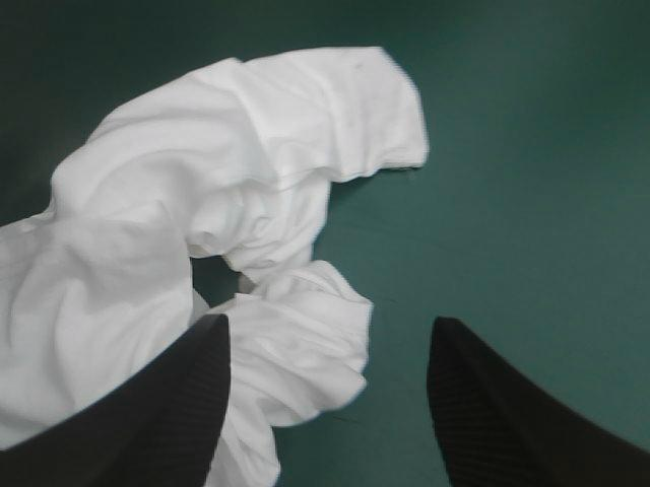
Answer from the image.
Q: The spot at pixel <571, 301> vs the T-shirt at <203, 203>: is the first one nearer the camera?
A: nope
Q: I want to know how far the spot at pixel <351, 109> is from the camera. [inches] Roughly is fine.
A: about 12in
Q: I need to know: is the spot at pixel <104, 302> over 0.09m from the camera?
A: yep
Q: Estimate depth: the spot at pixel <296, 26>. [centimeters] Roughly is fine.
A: about 36cm
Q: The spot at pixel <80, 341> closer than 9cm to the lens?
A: nope
